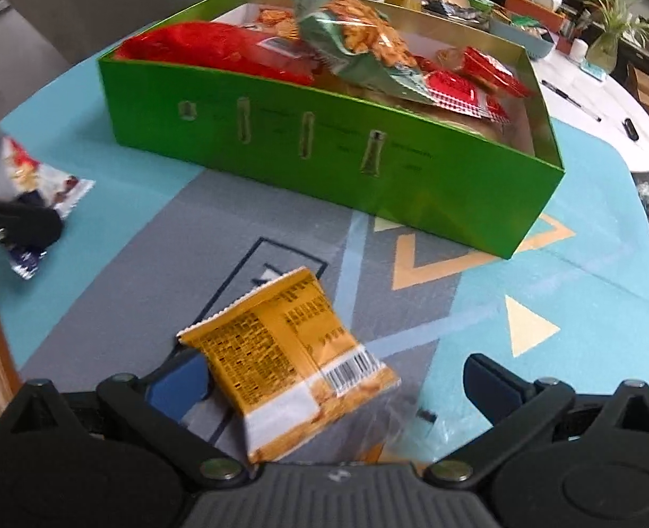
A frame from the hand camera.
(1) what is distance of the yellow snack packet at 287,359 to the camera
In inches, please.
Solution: 6 in.
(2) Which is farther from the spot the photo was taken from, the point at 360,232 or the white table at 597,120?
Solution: The white table at 597,120.
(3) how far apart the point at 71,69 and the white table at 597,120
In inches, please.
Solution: 33 in.
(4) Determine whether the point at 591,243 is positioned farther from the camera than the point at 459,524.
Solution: Yep.
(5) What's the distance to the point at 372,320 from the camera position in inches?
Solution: 7 in.
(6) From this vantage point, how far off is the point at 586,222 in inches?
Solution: 10 in.
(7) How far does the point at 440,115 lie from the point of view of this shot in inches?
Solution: 9 in.
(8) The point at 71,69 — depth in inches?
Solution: 13 in.
